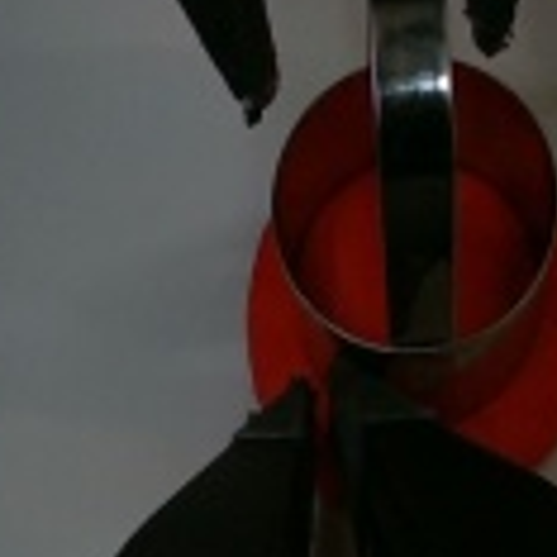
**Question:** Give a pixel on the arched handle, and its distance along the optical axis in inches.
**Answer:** (416, 240), 4.6 inches

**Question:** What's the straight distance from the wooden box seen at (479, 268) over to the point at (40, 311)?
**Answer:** not in frame

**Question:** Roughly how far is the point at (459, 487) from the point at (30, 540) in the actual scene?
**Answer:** 4.3 inches

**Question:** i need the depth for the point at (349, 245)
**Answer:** 6.1 inches

